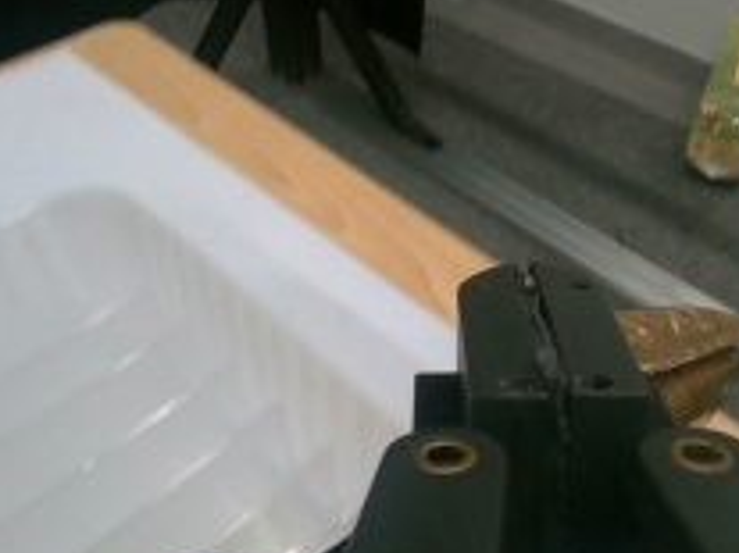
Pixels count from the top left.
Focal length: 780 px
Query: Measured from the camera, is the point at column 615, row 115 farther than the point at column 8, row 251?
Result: yes
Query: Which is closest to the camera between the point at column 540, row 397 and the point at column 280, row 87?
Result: The point at column 540, row 397 is the nearer one.
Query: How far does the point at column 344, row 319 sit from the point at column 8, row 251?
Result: Best guess: 14.9 centimetres.
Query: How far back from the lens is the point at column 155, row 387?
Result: I'd say 31.3 centimetres.
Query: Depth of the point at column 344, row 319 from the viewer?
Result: It's 38.7 centimetres away.
